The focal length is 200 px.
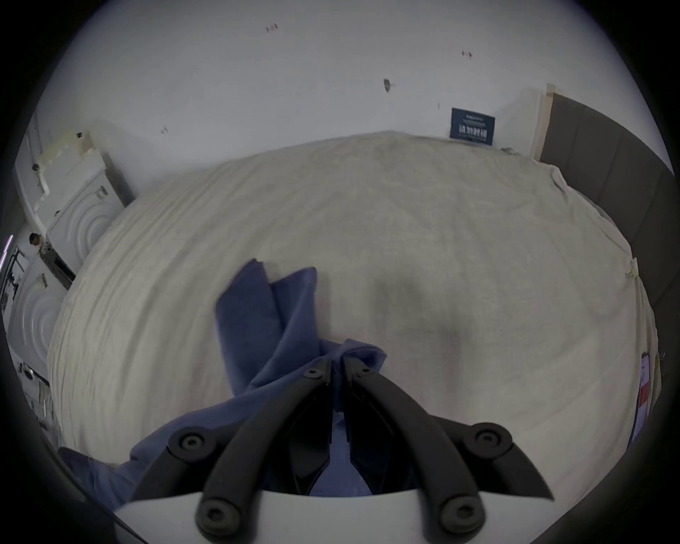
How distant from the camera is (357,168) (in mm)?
364

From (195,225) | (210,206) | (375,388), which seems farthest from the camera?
(210,206)

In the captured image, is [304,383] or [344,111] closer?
[304,383]

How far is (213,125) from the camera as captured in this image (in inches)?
22.11

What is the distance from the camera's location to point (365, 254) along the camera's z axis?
0.722 feet

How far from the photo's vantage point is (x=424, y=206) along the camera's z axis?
26.4cm

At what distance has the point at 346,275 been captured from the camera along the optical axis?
8.10 inches

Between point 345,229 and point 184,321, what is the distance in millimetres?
231

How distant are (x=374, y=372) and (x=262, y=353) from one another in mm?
103

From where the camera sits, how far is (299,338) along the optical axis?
14.6 centimetres

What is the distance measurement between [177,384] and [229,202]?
1.102 feet

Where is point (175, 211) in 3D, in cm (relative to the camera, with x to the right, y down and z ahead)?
(-43.5, -16.0, 40.0)

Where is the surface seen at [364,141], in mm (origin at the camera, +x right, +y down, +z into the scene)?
(70, -375, 495)

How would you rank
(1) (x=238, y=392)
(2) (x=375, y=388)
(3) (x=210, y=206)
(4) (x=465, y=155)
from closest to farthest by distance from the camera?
(2) (x=375, y=388), (1) (x=238, y=392), (3) (x=210, y=206), (4) (x=465, y=155)

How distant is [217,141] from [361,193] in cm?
75.8

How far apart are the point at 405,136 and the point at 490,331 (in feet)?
1.963

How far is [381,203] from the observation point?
0.908ft

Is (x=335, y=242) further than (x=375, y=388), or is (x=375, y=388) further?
(x=335, y=242)

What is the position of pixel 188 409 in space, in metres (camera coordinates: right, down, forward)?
(-0.149, 0.134, 0.129)

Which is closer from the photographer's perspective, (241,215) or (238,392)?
(238,392)

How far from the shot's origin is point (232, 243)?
0.865 ft

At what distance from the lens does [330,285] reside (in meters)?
0.200

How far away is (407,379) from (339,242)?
0.539 ft
